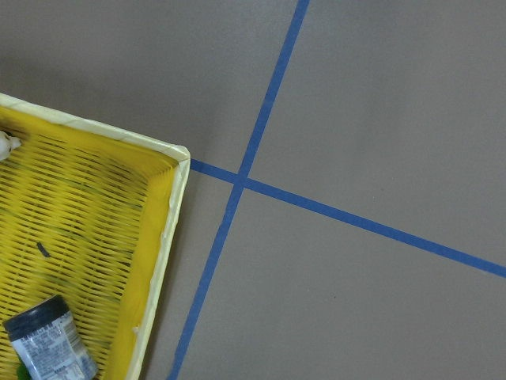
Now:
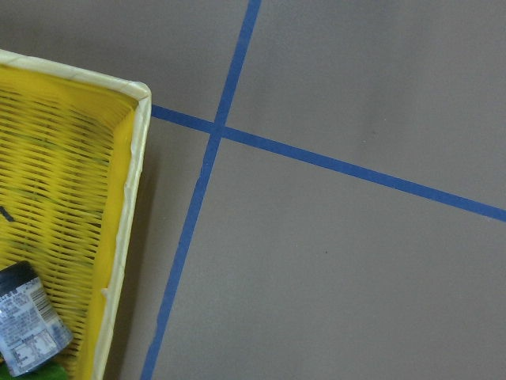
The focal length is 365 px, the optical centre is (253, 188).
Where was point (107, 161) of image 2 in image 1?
[141, 207]
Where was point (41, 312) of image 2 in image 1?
[72, 344]
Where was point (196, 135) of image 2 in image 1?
[220, 185]
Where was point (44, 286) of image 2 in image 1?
[74, 319]
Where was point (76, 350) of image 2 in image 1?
[98, 379]
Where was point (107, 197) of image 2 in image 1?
[138, 239]
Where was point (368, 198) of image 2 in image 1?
[375, 249]
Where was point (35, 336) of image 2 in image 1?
[66, 368]
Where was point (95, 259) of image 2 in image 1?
[123, 295]
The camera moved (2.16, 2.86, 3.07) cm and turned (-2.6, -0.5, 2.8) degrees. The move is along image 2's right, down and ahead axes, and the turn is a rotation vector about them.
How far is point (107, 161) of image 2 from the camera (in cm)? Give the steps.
In image 1: (141, 207)
Lens distortion: small
Without the rotation = (141, 207) rotated by (2.6, 0.5, -2.8) degrees = (145, 196)
Shift in x = 145 - 107 = 38 px
Pixels from centre = 145 - 253 = -108 px
Depth = (focal length × move right - pixels from centre × move ahead) / shift = (365 × 2.16 - (-108) × 3.07) / 38 = (788.4 - (-331.56)) / 38 = 1119.96 / 38 = 29.5 cm
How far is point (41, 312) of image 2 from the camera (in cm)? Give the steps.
In image 1: (72, 344)
Lens distortion: small
Without the rotation = (72, 344) rotated by (2.6, 0.5, -2.8) degrees = (86, 332)
Shift in x = 86 - 41 = 45 px
Pixels from centre = 86 - 253 = -167 px
Depth = (focal length × move right - pixels from centre × move ahead) / shift = (365 × 2.16 - (-167) × 3.07) / 45 = (788.4 - (-512.69)) / 45 = 1301.09 / 45 = 28.9 cm
